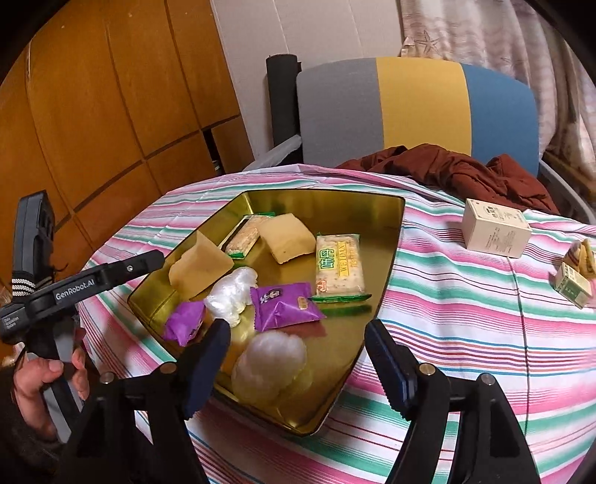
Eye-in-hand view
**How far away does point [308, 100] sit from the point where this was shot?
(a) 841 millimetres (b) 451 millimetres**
a

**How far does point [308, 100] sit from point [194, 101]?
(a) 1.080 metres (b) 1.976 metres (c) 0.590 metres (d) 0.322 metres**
c

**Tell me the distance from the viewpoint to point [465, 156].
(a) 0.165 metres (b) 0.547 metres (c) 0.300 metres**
c

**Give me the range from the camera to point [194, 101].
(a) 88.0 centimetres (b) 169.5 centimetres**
a

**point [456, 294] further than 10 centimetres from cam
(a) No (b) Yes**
b

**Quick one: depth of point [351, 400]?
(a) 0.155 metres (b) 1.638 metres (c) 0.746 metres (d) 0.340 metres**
a

